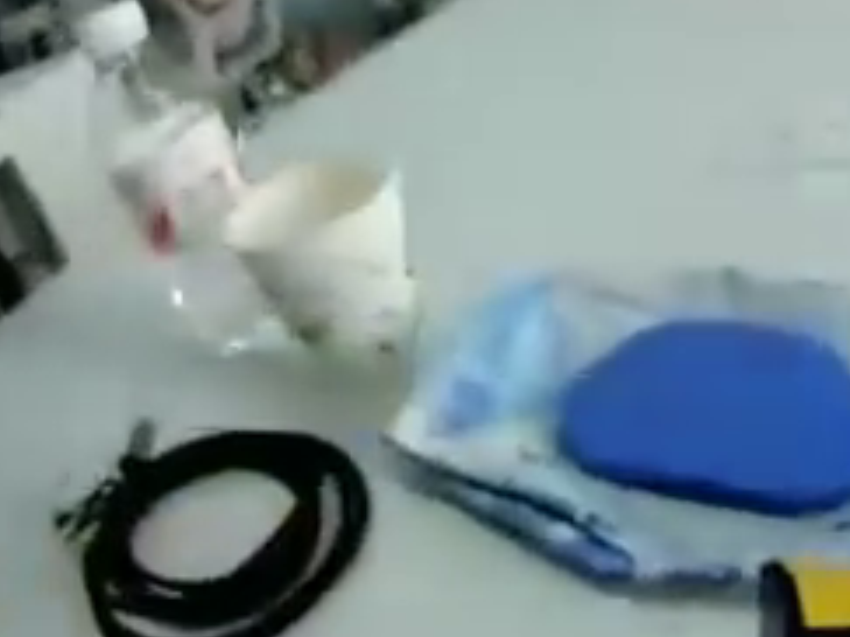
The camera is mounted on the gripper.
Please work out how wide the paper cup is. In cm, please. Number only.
6.3
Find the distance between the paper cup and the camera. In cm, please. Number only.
26.7
